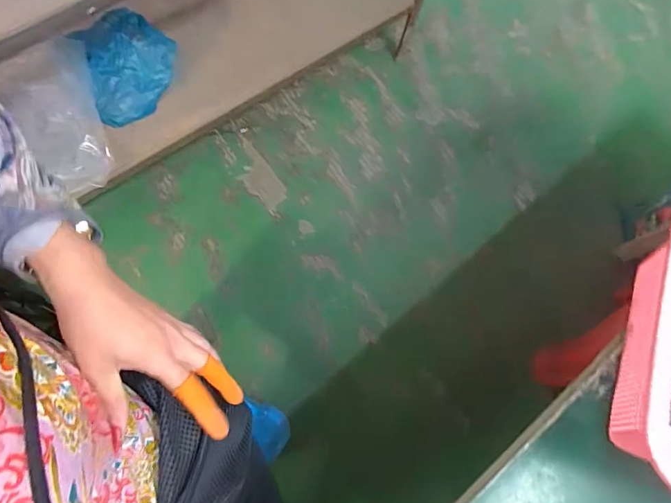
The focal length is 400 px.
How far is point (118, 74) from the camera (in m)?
0.90
